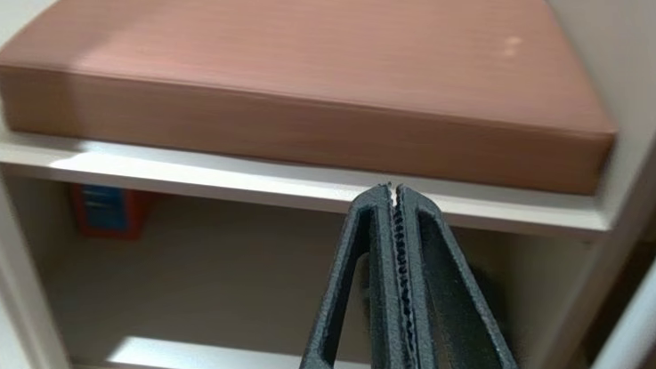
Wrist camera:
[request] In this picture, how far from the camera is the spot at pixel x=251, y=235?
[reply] 1.063 m
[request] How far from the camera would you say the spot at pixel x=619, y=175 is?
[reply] 0.603 m
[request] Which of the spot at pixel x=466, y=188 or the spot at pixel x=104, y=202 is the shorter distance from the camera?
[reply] The spot at pixel x=466, y=188
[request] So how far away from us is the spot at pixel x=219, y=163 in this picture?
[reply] 0.660 m
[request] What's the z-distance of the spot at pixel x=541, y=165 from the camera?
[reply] 0.637 m
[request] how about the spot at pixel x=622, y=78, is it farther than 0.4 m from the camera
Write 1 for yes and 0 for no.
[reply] 1
